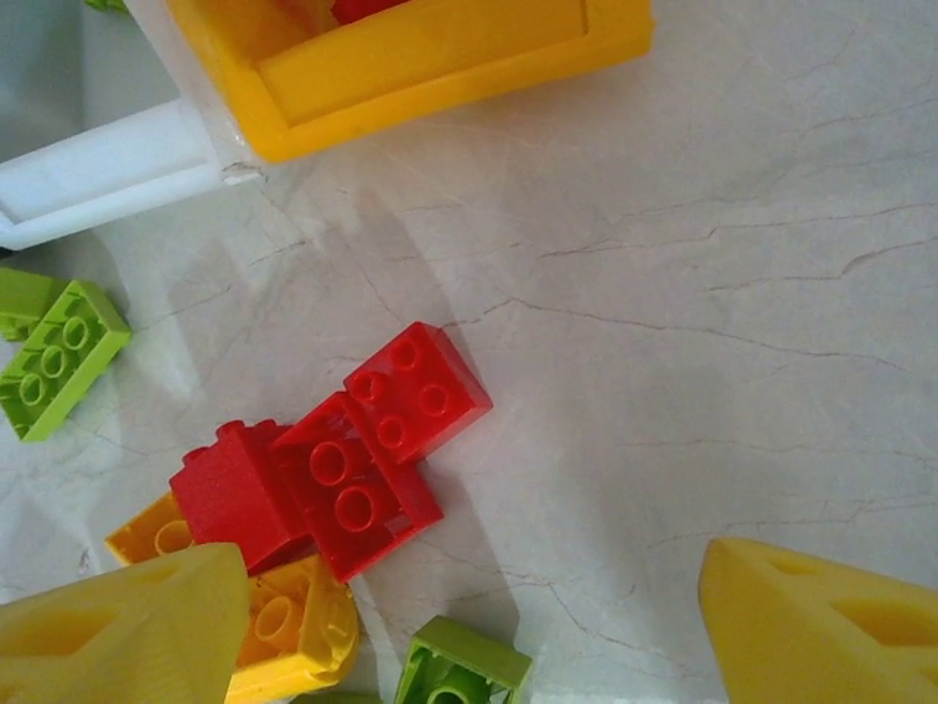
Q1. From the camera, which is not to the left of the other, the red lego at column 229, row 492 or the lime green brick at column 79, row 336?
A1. the red lego

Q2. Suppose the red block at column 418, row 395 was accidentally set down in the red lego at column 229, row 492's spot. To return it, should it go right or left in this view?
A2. right

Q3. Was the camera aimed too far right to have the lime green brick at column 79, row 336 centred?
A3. yes

